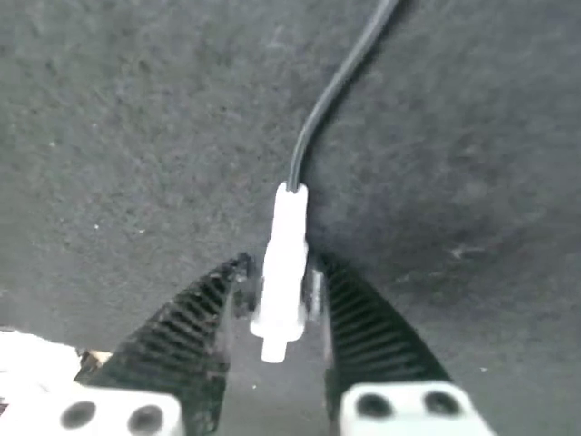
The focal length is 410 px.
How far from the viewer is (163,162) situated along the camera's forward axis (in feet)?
0.36

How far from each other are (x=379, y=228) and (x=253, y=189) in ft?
0.11

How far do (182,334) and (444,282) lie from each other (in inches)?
2.75

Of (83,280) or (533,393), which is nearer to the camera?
(533,393)

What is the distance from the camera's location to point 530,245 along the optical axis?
0.323 ft

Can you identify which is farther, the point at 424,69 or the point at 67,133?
the point at 67,133

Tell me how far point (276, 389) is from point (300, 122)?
0.12 meters

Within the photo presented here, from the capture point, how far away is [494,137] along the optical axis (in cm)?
8.4

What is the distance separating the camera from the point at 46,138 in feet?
0.37

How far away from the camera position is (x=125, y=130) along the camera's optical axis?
106 millimetres

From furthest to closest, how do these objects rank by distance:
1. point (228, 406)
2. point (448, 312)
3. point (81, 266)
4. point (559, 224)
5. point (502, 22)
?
point (228, 406), point (81, 266), point (448, 312), point (559, 224), point (502, 22)

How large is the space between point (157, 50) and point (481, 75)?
6.6cm

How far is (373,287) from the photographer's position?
0.12 metres

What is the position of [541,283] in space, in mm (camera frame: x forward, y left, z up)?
(105, -65, -18)

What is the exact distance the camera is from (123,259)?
14.1 centimetres

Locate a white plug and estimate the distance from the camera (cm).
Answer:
[290,222], 10.3 cm

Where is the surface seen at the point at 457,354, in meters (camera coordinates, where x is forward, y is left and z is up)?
(0.131, -0.054, -0.045)

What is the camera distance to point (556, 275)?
102 mm
